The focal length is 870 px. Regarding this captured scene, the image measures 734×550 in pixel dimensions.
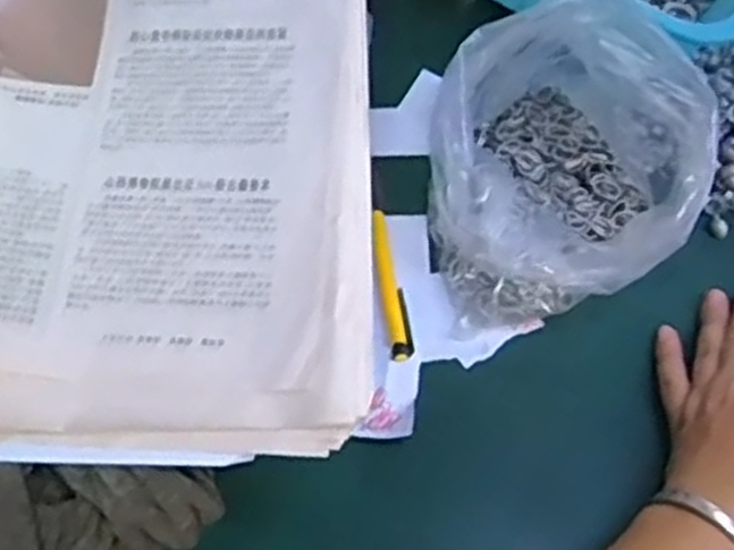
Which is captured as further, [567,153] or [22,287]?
[567,153]

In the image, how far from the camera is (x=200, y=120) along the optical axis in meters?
0.390

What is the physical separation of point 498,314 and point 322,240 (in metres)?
0.138

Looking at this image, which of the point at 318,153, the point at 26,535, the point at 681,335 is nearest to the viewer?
the point at 26,535

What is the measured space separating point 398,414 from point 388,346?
3.8 centimetres

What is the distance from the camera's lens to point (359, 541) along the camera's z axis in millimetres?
421

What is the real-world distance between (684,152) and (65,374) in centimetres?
30.3

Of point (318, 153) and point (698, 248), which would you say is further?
point (698, 248)

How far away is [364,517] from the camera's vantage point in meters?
0.425

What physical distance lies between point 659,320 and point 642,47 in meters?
0.143

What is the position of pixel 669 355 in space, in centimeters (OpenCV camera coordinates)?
(15.7, 4.2, 44.7)

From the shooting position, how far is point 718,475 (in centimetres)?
36.7

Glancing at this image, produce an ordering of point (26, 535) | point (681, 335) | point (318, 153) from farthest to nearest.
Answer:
point (681, 335), point (318, 153), point (26, 535)

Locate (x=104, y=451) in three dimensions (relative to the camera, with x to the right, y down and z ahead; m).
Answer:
(-0.100, 0.068, 0.336)

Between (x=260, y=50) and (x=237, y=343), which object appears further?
(x=260, y=50)

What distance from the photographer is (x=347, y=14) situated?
39.7 cm

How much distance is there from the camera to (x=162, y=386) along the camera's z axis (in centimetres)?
34.3

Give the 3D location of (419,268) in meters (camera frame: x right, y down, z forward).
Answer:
(0.029, -0.004, 0.476)

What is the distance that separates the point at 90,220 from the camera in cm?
37.2

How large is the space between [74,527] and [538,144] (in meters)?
0.313

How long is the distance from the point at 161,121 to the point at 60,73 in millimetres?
54

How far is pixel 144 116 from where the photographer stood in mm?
393

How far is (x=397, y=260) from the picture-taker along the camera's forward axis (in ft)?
1.565
